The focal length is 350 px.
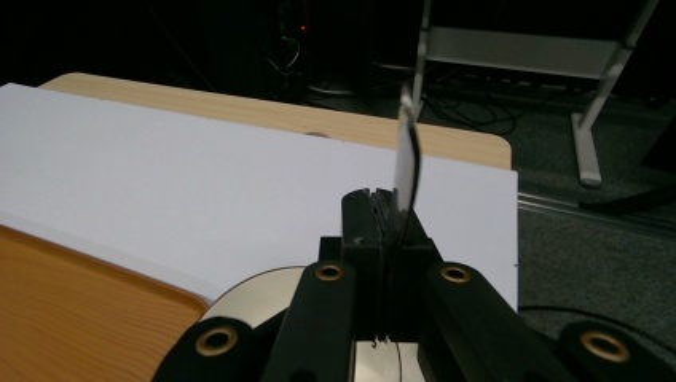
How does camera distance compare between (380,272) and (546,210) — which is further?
(546,210)

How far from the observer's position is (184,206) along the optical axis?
364 mm

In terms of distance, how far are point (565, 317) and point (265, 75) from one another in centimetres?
142.1

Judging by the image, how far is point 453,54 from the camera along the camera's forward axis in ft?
4.884

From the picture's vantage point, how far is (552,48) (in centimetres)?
131.4

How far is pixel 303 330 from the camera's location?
0.056 metres

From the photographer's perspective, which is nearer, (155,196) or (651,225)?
(155,196)

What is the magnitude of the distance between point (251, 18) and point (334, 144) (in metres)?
1.181

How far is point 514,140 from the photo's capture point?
1.548 metres

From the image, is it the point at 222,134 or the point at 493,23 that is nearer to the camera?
the point at 222,134

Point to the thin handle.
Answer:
[407, 163]

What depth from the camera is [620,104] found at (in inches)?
67.74

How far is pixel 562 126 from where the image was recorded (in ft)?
5.266

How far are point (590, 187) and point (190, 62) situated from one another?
1668mm

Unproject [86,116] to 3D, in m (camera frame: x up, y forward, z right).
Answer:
(0.109, 0.507, -0.370)

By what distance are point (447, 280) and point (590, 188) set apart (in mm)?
1565

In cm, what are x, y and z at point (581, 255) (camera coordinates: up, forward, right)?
(-20.9, 111.1, 78.7)

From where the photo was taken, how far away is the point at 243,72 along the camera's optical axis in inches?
58.84
